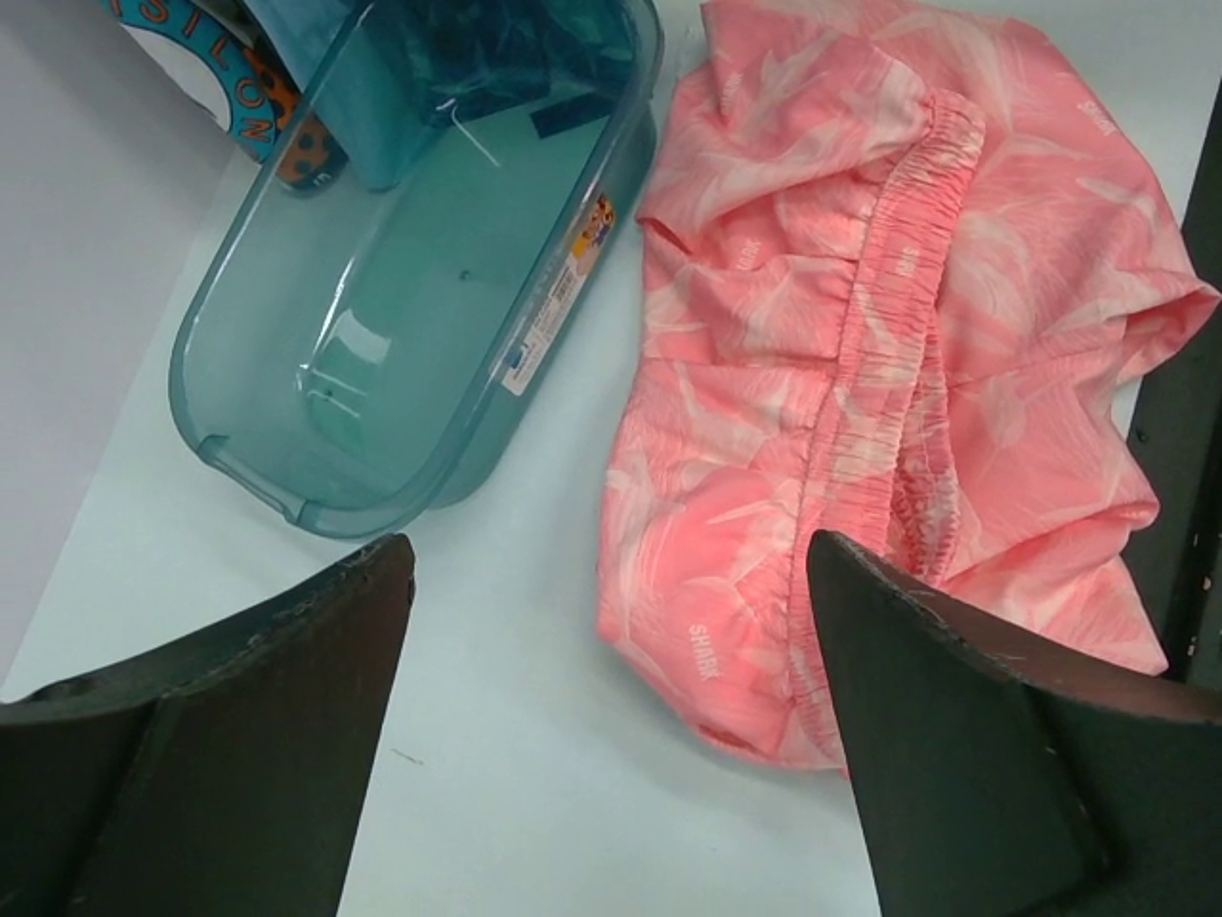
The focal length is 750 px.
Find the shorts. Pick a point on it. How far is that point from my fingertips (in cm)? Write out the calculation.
Where the fingertips would meet: at (608, 553), depth ≈ 14.9 cm
Shorts: at (898, 325), depth ≈ 36.2 cm
Forward = object depth - fingertip depth = 36.2 - 14.9 = 21.3 cm
Right of the fingertips ≈ 13.8 cm
Down from the fingertips ≈ -8.5 cm
Distance = √(forward² + right² + down²) = √(21.3² + 13.8² + (-8.5)²) = 26.8 cm
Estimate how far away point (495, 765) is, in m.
0.420
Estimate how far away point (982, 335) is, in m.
0.346
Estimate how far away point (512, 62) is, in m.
0.526
